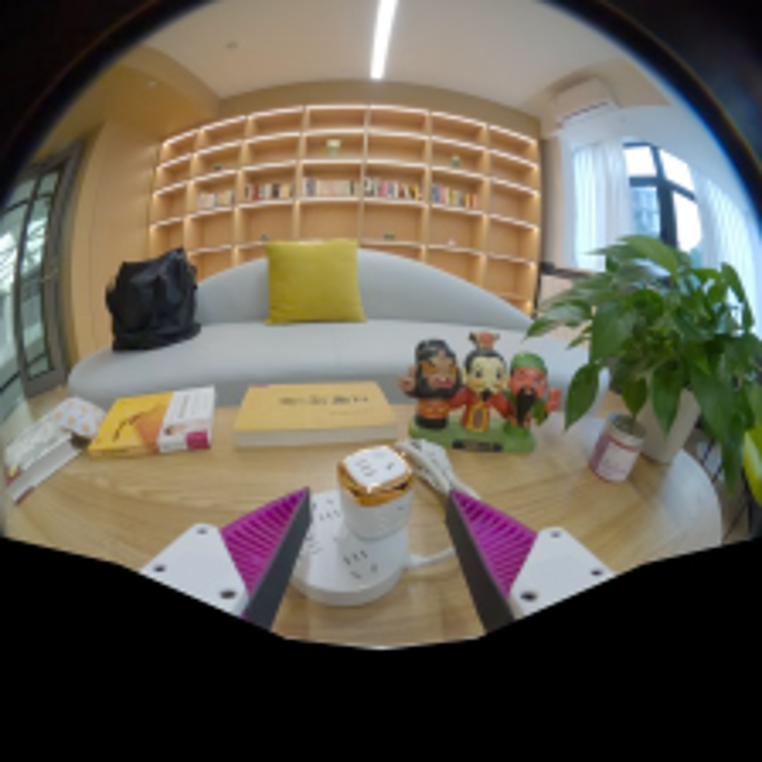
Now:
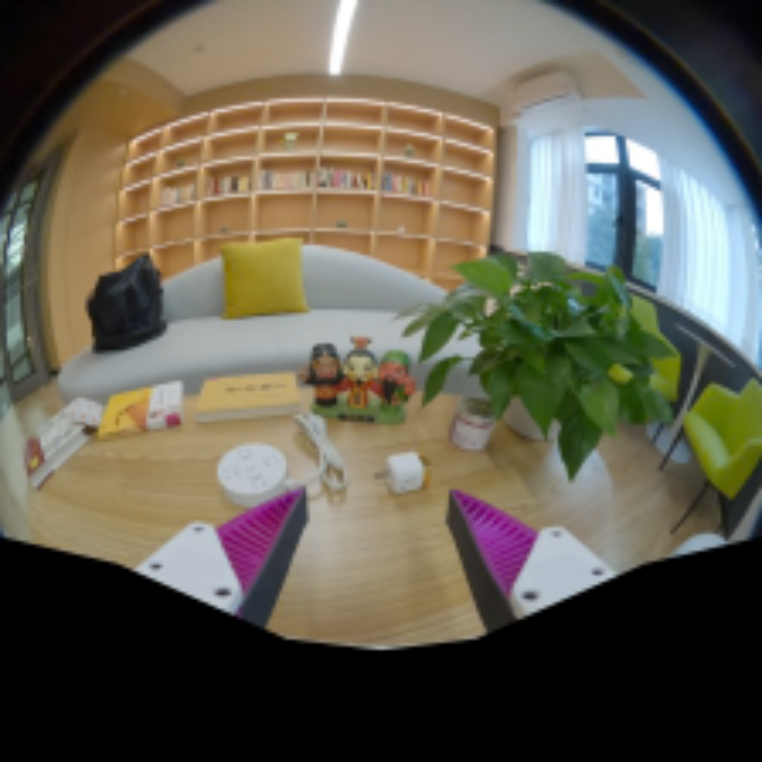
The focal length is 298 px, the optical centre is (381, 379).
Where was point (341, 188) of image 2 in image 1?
[389, 198]
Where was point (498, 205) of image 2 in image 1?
[546, 220]
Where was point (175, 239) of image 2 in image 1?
[211, 246]
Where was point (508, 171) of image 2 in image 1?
[554, 185]
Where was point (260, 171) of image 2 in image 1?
[302, 178]
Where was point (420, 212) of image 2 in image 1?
[468, 226]
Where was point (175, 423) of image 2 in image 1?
[200, 445]
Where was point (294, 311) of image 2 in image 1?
[349, 320]
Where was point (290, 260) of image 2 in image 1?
[345, 262]
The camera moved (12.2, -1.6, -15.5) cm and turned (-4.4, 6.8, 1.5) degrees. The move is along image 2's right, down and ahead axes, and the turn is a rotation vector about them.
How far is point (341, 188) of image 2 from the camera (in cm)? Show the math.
Same point in image 1: (389, 198)
Lens distortion: too large to triangulate
Depth: about 224.6 cm
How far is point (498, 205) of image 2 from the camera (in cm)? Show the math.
Same point in image 1: (546, 220)
Lens distortion: too large to triangulate
Depth: about 255.2 cm
